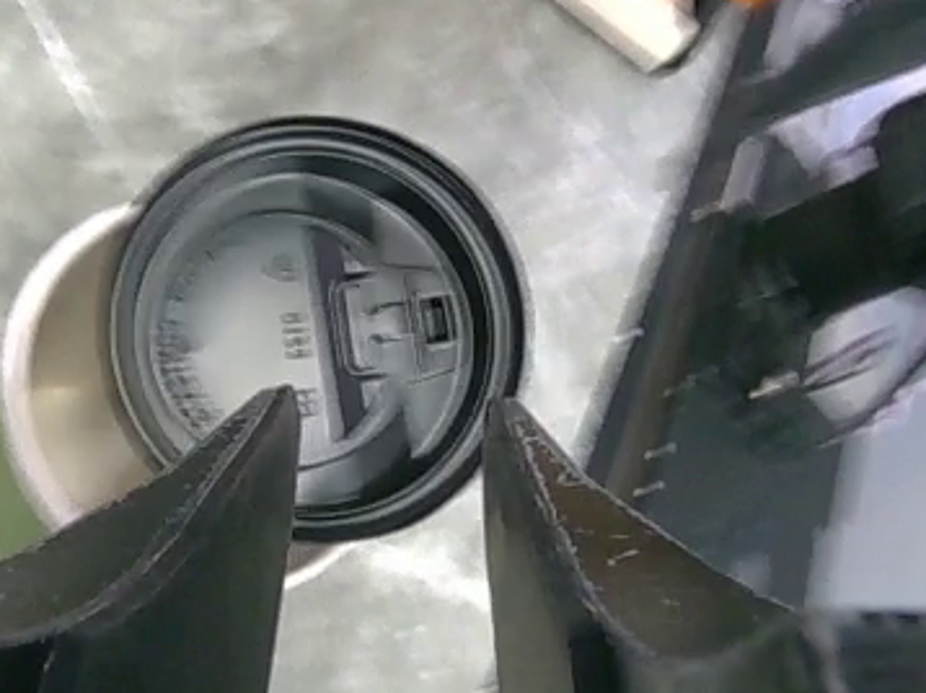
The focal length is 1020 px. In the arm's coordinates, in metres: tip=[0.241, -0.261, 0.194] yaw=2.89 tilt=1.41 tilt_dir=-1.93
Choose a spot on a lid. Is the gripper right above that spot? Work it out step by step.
Lid: at (319, 259)
Going straight down, the gripper lands at: (42, 612)
Gap right in the image ≈ 0.018 m
Gap up in the image ≈ 0.063 m
Image right, in the arm's axes = (cos(yaw), sin(yaw)) = (cos(2.89), sin(2.89)) = (-0.969, 0.249)
Image up, in the arm's axes = (-sin(yaw), cos(yaw)) = (-0.249, -0.969)
Move = gap right · image right + gap up · image up = 0.018 · (-0.969, 0.249) + 0.063 · (-0.249, -0.969) = (-0.033, -0.057) m
Goal = tip + move = (0.241, -0.261) + (-0.033, -0.057) = (0.208, -0.318) m
Distance to move = √((-0.033)² + (-0.057)²) = 0.066 m
Lined up (within 0.02 m)? 0.066 ≥ 0.02, so no
